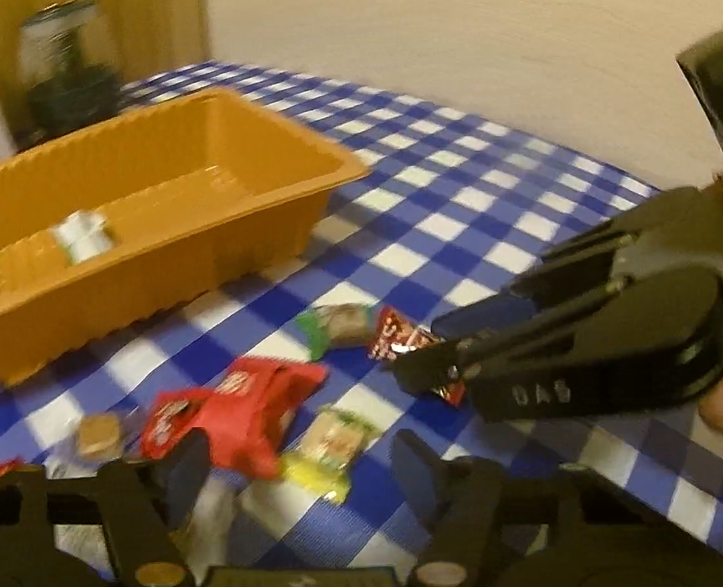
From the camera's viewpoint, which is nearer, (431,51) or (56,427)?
(56,427)

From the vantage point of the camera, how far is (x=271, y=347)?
0.249 m

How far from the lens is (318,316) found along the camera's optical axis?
0.255 meters

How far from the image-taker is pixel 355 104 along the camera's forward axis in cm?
53.9

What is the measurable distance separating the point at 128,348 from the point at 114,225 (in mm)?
139

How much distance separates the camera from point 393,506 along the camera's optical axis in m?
0.184

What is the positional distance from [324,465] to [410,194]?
0.250 metres

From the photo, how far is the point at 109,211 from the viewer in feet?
1.146

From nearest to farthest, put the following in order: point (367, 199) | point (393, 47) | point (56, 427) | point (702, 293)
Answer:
point (702, 293) → point (56, 427) → point (367, 199) → point (393, 47)

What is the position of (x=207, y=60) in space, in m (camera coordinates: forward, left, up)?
(0.724, 0.251, 0.403)

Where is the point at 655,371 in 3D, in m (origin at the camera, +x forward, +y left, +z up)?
(0.105, -0.076, -0.018)

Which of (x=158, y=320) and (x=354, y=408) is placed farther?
(x=158, y=320)

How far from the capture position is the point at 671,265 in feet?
0.437

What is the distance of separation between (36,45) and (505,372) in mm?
572

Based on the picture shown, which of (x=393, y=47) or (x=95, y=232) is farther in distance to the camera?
(x=393, y=47)

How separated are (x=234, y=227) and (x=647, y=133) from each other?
42.7 cm

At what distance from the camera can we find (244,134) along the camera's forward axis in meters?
0.359

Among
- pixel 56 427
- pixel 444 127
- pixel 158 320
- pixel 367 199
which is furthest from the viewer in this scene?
pixel 444 127

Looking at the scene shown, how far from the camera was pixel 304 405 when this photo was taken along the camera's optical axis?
0.730 ft

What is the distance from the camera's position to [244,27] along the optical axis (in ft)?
2.144

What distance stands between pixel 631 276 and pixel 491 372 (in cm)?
6.0

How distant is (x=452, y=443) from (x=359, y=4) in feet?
1.783

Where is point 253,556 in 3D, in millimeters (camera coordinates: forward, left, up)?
(166, 40, -104)
